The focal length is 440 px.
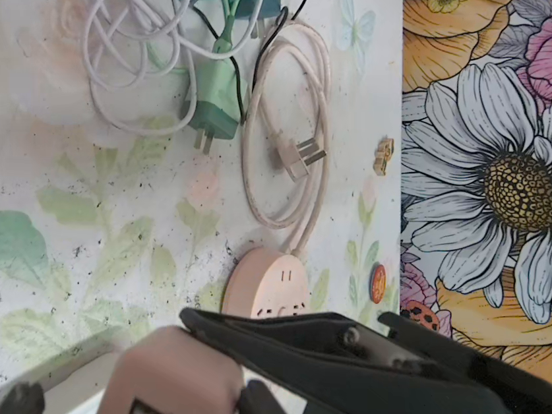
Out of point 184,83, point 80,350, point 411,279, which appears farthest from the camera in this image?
point 411,279

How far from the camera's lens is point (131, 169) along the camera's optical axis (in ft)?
0.934

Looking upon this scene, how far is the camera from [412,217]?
2.710 ft

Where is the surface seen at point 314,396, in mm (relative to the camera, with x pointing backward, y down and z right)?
(-129, 45, 8)

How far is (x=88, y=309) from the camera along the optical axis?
0.265 m

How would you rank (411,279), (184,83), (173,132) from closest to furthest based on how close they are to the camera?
(173,132) → (184,83) → (411,279)

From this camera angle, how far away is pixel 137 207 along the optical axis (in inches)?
11.53

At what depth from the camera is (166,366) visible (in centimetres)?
9.2

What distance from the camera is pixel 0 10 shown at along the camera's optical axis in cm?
19.4

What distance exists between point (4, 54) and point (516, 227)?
73.0cm

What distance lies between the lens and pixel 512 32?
719mm

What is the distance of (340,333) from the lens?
0.558ft

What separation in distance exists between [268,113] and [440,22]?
0.464 m

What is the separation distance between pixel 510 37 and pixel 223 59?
1.796ft

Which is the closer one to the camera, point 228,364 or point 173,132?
point 228,364

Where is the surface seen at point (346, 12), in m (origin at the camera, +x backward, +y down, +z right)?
(-0.547, -0.214, 0.076)

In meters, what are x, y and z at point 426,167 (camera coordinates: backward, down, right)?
(-0.803, -0.063, 0.221)

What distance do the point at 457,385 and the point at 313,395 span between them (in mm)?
35

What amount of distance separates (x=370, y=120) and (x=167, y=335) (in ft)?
1.820

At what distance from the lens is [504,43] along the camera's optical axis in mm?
727

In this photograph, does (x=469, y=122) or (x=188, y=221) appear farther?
(x=469, y=122)

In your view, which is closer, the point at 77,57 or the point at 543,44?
the point at 77,57

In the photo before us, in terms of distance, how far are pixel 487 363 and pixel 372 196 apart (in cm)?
49.9
